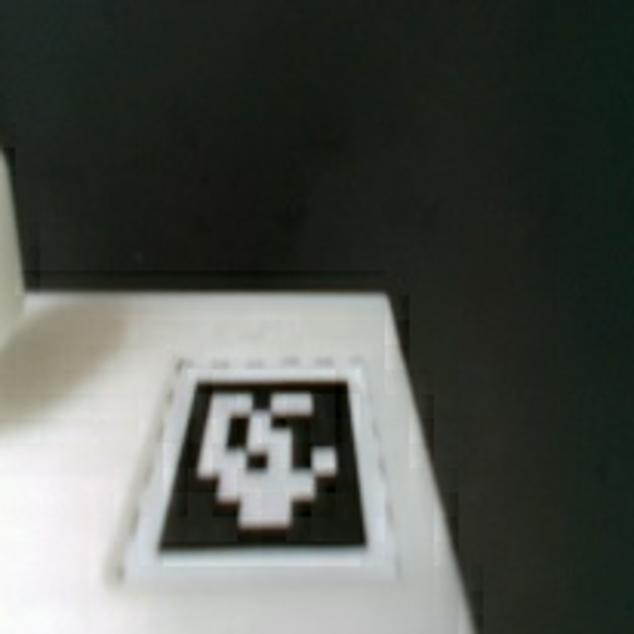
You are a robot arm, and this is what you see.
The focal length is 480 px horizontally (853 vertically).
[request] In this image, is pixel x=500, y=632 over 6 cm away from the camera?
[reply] yes
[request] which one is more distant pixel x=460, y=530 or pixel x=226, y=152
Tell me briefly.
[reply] Farther: pixel x=460, y=530
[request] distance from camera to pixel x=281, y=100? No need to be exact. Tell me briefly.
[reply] Looks like 12 cm.
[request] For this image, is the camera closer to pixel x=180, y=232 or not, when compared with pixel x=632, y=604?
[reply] yes
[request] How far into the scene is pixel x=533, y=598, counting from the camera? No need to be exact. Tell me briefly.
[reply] Somewhere near 15 cm.
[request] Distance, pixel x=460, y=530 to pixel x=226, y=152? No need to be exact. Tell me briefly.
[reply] ~9 cm
